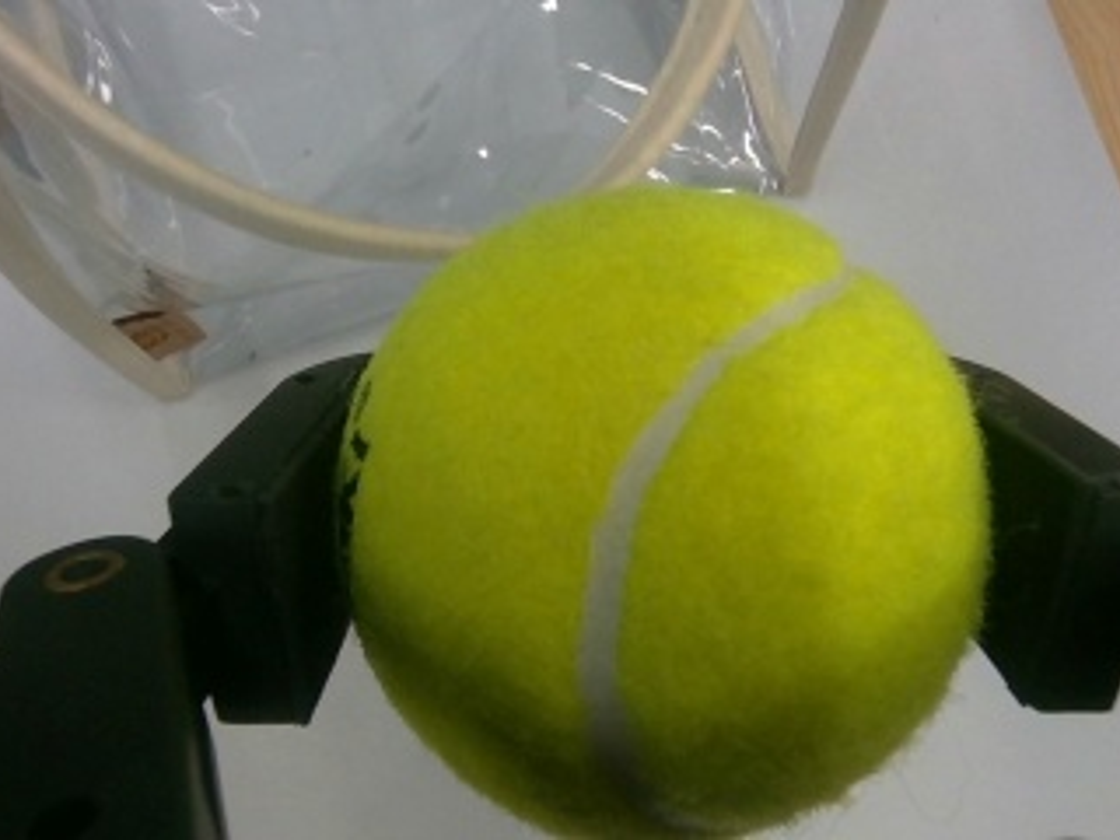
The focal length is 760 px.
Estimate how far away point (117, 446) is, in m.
0.282
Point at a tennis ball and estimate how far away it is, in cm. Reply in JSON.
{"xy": [663, 481], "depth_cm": 6.2}
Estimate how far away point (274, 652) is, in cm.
7.5
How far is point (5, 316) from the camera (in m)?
0.285
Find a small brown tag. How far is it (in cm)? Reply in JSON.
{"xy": [166, 334], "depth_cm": 24.4}
